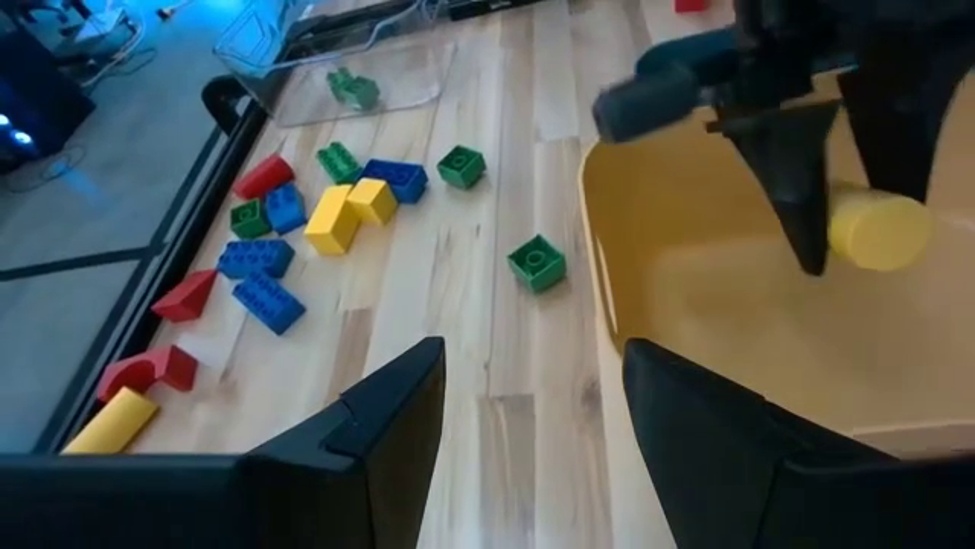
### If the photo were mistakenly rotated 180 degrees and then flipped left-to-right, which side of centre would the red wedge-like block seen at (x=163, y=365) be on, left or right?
left

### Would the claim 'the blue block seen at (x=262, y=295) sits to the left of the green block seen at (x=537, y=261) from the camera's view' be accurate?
yes

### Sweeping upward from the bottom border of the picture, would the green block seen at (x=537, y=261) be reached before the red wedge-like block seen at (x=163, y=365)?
no

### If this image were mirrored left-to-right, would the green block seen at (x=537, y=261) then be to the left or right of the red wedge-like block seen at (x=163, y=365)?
left

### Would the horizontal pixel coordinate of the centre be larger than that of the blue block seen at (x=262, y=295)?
yes

